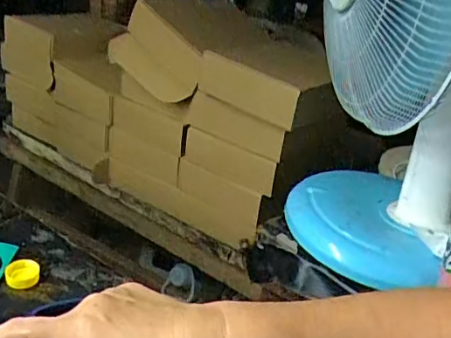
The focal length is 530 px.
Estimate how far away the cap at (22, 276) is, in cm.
50.7
